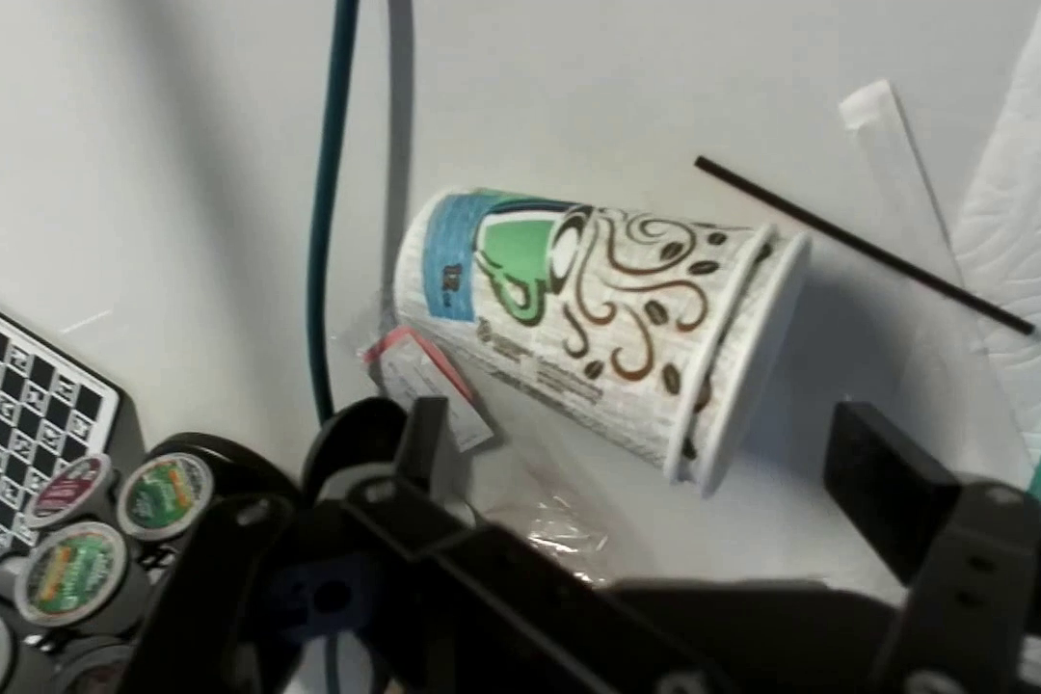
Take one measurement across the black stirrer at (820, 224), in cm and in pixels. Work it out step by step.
Physical size ≈ 12.1 cm
Edge pixels: (694, 160), (1034, 333)
Size in the image = √((1034 - 694)² + (333 - 160)²) = 381 px
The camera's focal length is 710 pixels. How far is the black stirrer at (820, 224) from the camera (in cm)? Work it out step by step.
Depth = focal length · physical size / size in the image = 710 · 12.1 / 381 = 22.5 cm
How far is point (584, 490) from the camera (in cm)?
33.5
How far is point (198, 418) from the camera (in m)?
0.441
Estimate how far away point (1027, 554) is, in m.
0.094
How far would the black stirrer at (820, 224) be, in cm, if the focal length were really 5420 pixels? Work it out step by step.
Depth = focal length · physical size / size in the image = 5420 · 12.1 / 381 = 172.1 cm
